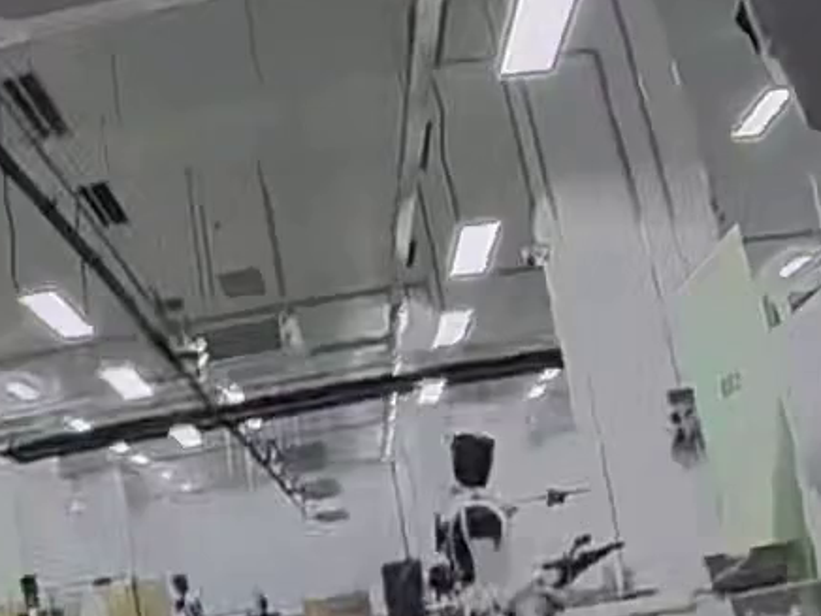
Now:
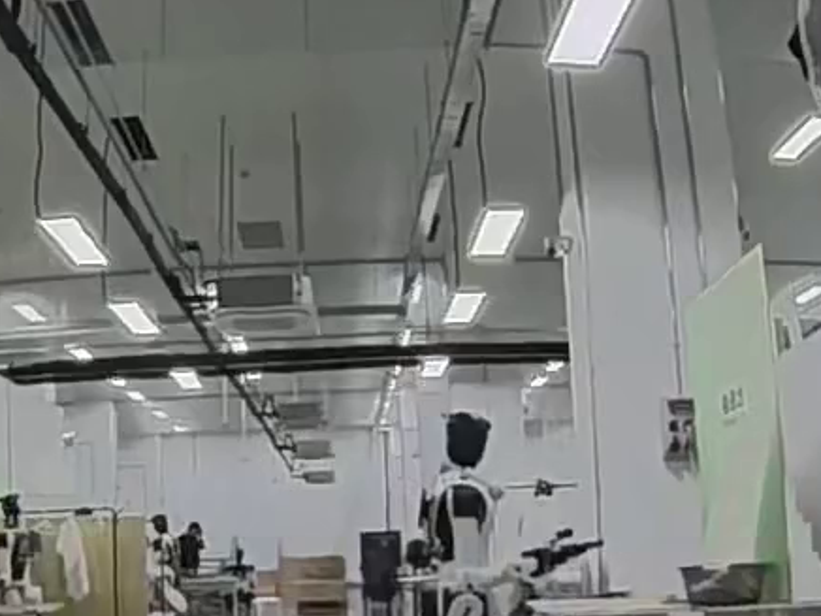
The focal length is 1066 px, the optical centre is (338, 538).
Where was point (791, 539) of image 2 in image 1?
[809, 514]
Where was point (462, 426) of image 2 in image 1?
[466, 446]
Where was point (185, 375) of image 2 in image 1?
[185, 432]
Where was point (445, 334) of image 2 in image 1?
[437, 357]
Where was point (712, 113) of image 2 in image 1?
[671, 100]
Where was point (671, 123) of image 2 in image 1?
[631, 115]
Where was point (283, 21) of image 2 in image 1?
[234, 69]
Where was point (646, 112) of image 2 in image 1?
[605, 108]
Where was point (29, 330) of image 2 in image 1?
[24, 408]
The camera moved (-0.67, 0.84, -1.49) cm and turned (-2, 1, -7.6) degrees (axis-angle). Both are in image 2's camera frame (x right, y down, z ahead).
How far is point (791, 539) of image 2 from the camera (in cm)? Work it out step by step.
In image 1: (809, 514)
Lens distortion: too large to triangulate
Depth ≈ 390.1 cm
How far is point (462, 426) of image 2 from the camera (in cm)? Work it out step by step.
In image 1: (466, 446)
Lens distortion: small
Corrected for the turn = (466, 446) rotated by (2, -1, 7.6) degrees = (461, 425)
Shift in x = 461 - 462 = -1 px, too small to triangulate
Depth ≈ 458.7 cm
